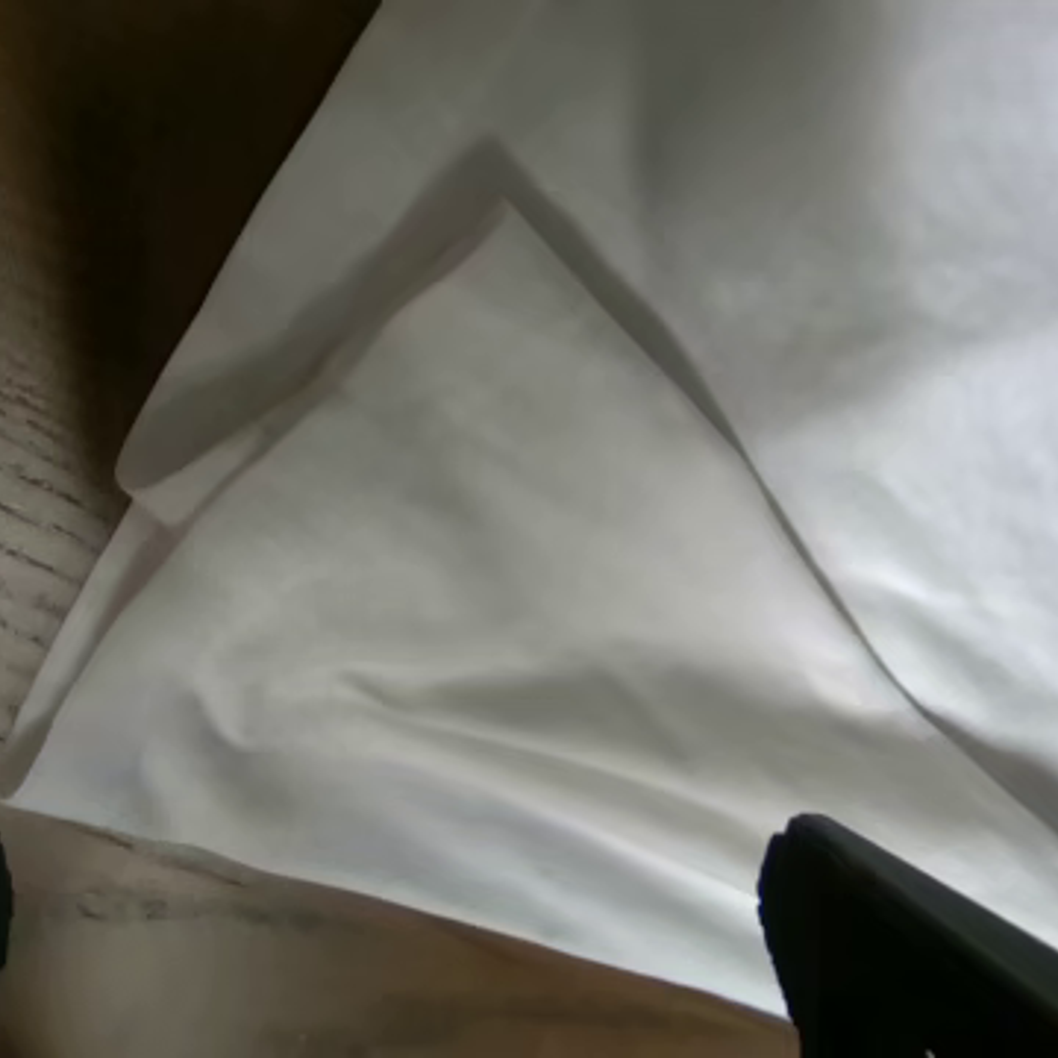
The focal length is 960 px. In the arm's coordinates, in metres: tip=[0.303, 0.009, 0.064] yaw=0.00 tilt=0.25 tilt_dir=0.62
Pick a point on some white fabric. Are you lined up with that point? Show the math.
White fabric: at (718, 459)
Spot straight below the gripper: (296, 590)
Error right in the image ≈ 0.077 m
Error up in the image ≈ 0.021 m
Image right, in the arm's axes = (cos(yaw), sin(yaw)) = (cos(0.00), sin(0.00)) = (1.000, 0.000)
Image up, in the arm's axes = (-sin(yaw), cos(yaw)) = (0.000, 1.000)
Move = error right × image right + error up × image up = 0.077 × (1.000, 0.000) + 0.021 × (0.000, 1.000) = (0.077, 0.021) m
Target = tip + move = (0.303, 0.009) + (0.077, 0.021) = (0.380, 0.030) m
Length of the move = √(0.077² + 0.021²) = 0.080 m
Lined up (within 0.02 m)? 0.080 ≥ 0.02, so no
